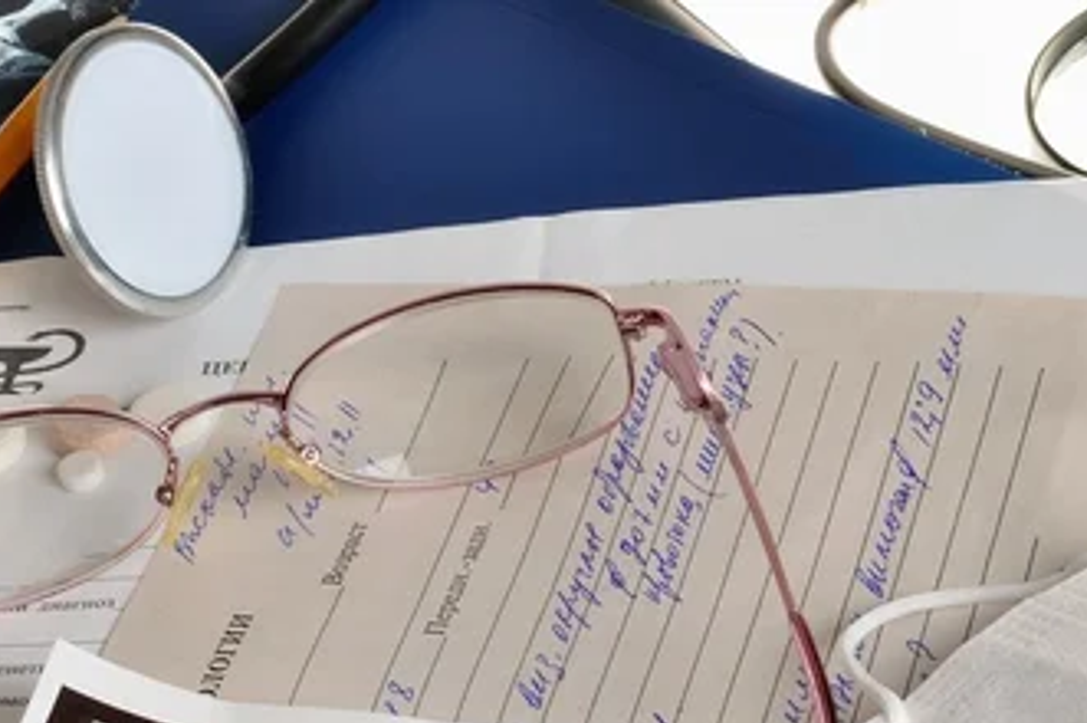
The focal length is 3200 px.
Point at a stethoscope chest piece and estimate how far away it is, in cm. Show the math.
Position in the image: (142, 169)
Edge pixels: (110, 27), (178, 313)
Size in pixels = sqrt((178 - 110)**2 + (313 - 27)**2) = 294 px
Actual size ~ 4.5 cm
Depth = focal length * actual size / size in pixels = 3200 * 4.5 / 294 = 49.0 cm
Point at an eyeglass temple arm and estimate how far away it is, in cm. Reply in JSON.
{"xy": [806, 658], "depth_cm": 41.3}
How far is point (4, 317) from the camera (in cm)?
49.4
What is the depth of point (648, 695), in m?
0.422
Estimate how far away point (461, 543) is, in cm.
44.7
